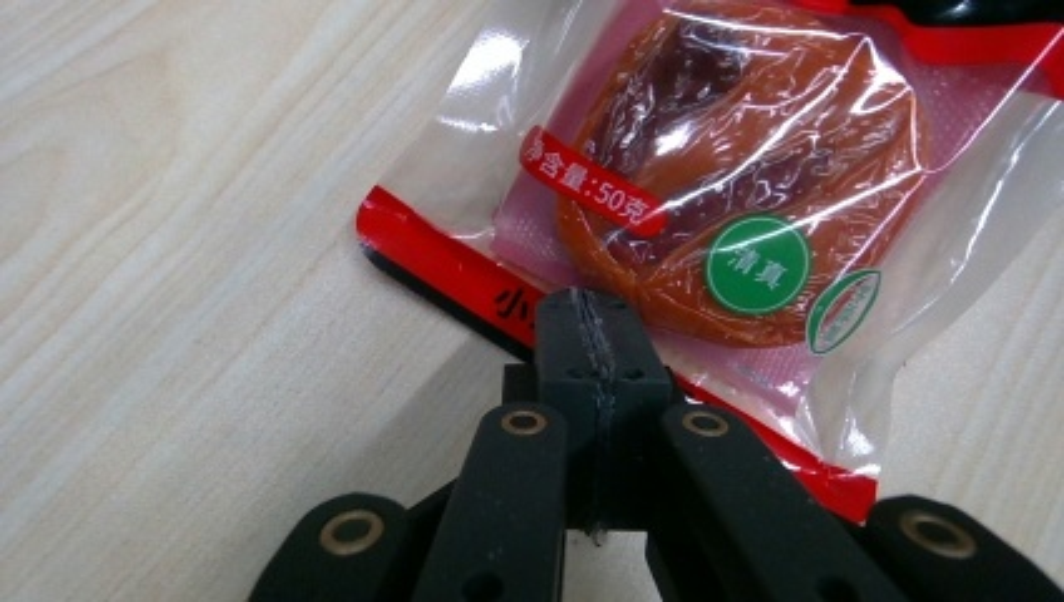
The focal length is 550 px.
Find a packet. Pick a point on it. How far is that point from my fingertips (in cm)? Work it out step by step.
Where the fingertips would meet: at (578, 337), depth ~ 11.4 cm
Packet: at (766, 166), depth ~ 9.9 cm
Forward = object depth - fingertip depth = 9.9 - 11.4 = -1.5 cm
Right of the fingertips ~ 3.3 cm
Down from the fingertips ~ -3.2 cm
Straight-line distance = sqrt(forward**2 + right**2 + down**2) = sqrt((-1.5)**2 + 3.3**2 + (-3.2)**2) = 4.8 cm
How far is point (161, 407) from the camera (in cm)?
10.8
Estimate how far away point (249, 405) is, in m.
0.110
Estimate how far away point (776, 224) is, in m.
0.098
